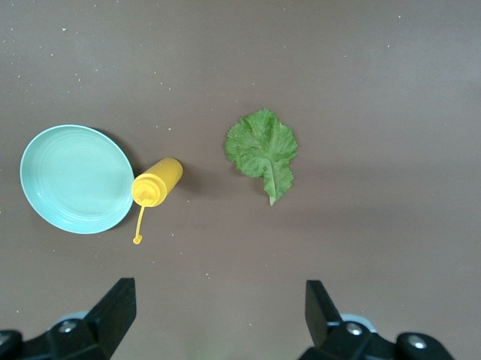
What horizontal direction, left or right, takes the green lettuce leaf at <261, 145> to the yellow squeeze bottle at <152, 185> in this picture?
left
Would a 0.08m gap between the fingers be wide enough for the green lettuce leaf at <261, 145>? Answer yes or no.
No
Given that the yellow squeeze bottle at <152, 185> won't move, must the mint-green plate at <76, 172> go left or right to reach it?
right
